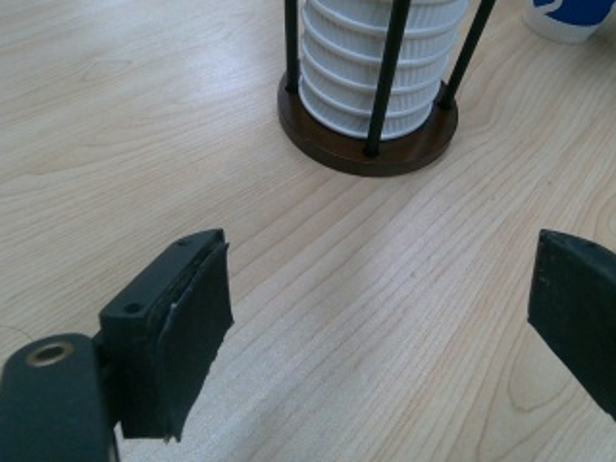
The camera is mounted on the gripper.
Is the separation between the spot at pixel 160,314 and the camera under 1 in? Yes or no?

no

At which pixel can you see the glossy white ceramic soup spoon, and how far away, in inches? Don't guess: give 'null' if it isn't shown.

null

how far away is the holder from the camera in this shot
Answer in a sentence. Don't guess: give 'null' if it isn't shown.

The z-distance from the camera to the holder is 8.8 in.

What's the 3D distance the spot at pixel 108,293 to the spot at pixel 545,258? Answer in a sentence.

The Euclidean distance from the spot at pixel 108,293 to the spot at pixel 545,258 measures 6.5 in.

